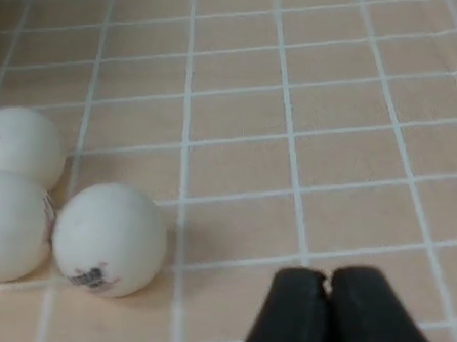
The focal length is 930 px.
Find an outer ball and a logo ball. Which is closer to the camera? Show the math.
Outer ball: at (111, 238), depth ≈ 31.9 cm
Logo ball: at (12, 144), depth ≈ 36.7 cm
Comparison: 31.9 < 36.7
Closer to the camera: outer ball
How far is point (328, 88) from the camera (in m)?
0.450
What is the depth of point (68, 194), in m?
0.395
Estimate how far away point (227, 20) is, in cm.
51.3
